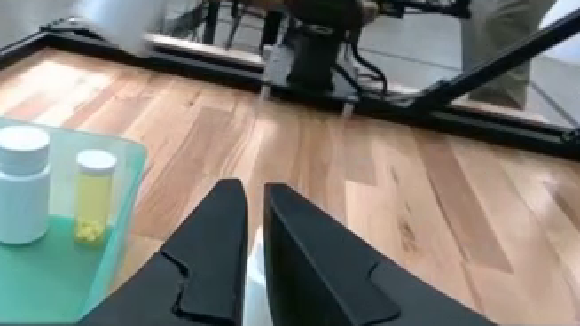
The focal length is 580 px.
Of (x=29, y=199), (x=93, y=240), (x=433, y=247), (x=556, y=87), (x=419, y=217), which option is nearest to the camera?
(x=29, y=199)

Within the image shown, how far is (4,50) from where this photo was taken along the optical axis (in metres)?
0.647

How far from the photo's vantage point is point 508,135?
0.774 m

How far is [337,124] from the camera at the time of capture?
71.6 centimetres

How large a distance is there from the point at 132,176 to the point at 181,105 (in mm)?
293

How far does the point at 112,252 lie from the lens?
13.60 inches

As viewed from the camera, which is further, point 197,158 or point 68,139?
point 197,158

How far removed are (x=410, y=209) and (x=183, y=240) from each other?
1.623 feet

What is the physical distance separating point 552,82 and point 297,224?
13.948ft

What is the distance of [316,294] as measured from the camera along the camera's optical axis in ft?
0.266

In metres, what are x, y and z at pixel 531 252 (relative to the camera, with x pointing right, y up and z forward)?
(0.204, -0.076, 0.536)

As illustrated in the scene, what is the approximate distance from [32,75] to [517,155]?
0.599 m

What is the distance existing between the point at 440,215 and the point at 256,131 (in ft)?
0.692

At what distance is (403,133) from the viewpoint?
0.739 metres

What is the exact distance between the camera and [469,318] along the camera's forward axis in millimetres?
68

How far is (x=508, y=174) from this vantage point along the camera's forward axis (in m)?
0.689

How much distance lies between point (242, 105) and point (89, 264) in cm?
37.2

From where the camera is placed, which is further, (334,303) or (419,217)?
(419,217)

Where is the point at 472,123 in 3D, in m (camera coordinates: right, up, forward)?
(0.230, 0.053, 0.772)

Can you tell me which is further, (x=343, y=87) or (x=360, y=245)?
(x=343, y=87)

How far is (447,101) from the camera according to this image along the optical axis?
0.763 m

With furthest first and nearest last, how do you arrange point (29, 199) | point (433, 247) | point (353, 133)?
1. point (353, 133)
2. point (433, 247)
3. point (29, 199)

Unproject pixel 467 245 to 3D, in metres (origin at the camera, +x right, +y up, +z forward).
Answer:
(0.147, -0.068, 0.519)
